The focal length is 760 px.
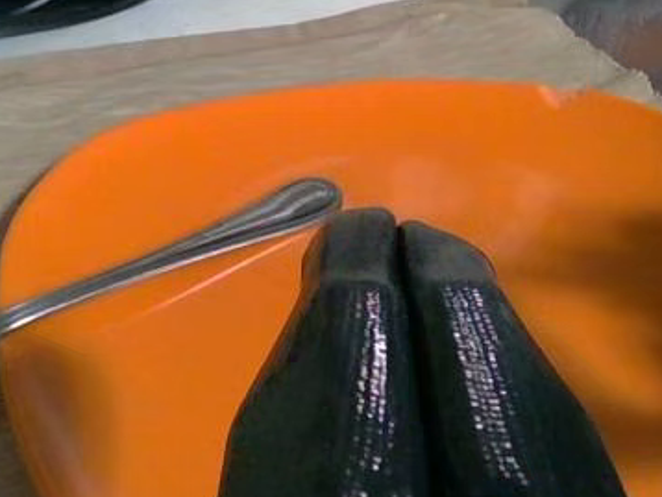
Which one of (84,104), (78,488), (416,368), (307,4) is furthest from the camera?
(307,4)

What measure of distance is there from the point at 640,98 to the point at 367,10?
13.4 centimetres

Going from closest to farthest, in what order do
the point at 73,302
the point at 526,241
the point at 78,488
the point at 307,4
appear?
1. the point at 78,488
2. the point at 73,302
3. the point at 526,241
4. the point at 307,4

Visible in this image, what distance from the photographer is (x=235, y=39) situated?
332mm

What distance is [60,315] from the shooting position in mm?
207

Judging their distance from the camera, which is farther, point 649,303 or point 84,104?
point 84,104

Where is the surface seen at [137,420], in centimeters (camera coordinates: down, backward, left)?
(4.1, -18.4, 4.7)

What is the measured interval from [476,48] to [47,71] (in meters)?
0.184

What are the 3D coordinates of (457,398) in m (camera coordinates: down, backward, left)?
(0.013, -0.066, -0.011)

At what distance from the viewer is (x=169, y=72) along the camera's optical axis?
1.013 feet

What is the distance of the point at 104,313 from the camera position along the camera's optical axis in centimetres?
20.9

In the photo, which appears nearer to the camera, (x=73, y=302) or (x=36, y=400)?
(x=36, y=400)

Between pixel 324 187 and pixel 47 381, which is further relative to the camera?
pixel 324 187

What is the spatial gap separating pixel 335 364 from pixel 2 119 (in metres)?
0.248

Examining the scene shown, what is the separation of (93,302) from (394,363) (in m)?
0.160

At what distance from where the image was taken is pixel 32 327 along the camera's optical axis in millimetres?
202

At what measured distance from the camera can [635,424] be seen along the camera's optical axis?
0.633 feet

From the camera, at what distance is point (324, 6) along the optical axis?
376mm

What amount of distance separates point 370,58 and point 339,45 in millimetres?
18

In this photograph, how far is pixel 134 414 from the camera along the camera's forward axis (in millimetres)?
185

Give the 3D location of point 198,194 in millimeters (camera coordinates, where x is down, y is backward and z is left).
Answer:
(-18, -247, 43)

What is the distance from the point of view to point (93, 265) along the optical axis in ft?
0.730

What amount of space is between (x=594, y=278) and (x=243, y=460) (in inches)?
7.28
